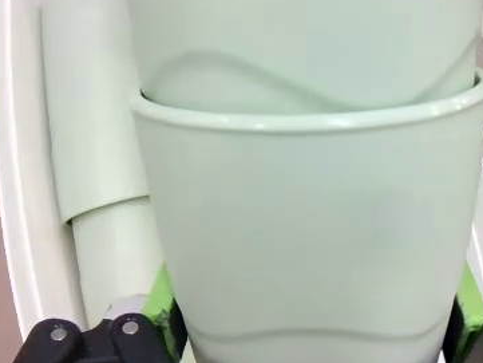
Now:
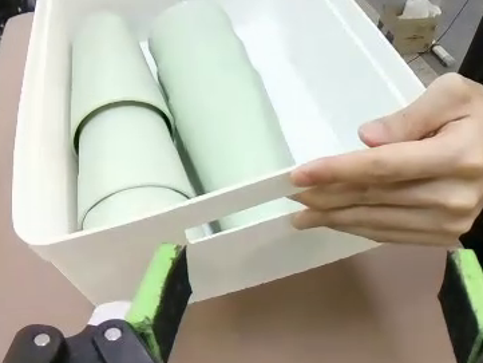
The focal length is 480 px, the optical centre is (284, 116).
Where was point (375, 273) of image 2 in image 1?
hidden
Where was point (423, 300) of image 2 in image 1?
hidden
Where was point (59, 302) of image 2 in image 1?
hidden
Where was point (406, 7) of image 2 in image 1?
out of view
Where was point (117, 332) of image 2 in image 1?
on the gripper
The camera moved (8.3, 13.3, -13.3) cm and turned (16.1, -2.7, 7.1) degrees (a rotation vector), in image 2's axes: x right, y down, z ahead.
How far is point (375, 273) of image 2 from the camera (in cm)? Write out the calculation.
In image 1: hidden, so can't triangulate
Estimated depth ≈ 52.7 cm
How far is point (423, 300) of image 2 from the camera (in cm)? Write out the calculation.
In image 1: hidden, so can't triangulate
Estimated depth ≈ 50.1 cm
